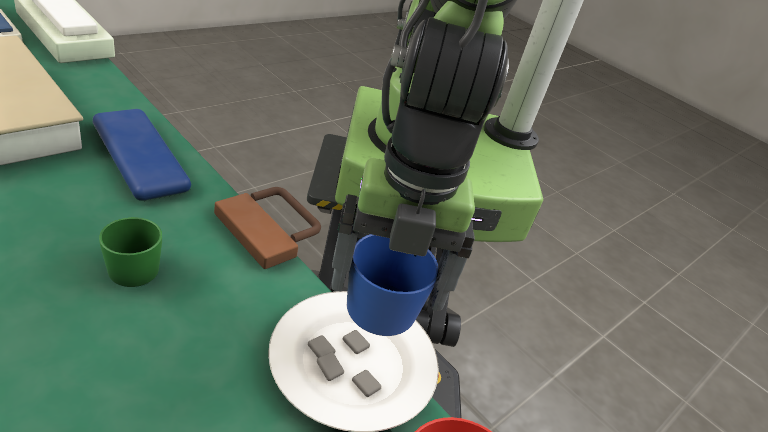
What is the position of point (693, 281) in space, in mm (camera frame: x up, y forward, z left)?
(-258, 2271, -1220)

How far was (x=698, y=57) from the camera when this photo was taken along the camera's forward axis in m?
3.747

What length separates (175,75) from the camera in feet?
8.903

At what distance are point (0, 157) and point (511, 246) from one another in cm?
175.5

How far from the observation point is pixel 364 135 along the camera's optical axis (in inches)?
32.53

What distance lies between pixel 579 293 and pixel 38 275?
1798 millimetres

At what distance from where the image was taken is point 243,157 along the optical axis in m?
2.300

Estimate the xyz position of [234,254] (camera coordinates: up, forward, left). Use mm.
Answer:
(-50, 748, 194)

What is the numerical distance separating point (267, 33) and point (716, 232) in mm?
2560

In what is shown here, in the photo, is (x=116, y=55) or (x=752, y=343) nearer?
(x=752, y=343)

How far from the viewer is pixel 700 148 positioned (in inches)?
130.82

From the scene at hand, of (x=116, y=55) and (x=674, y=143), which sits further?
(x=674, y=143)

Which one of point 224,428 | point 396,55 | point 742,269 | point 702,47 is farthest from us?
point 702,47

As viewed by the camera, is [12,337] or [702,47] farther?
[702,47]

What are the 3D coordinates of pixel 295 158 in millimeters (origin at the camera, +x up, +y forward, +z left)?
(237, 2372, 364)

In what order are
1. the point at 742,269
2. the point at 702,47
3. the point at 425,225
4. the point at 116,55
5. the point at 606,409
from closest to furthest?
1. the point at 425,225
2. the point at 606,409
3. the point at 742,269
4. the point at 116,55
5. the point at 702,47

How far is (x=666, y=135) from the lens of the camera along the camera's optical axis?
336.9 cm

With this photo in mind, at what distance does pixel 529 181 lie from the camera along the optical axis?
821 mm

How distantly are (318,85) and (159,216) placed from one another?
7.439 ft

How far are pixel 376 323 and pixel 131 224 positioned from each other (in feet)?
1.097

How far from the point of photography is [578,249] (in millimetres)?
2280

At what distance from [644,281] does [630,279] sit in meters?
0.058

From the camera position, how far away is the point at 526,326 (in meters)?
1.879
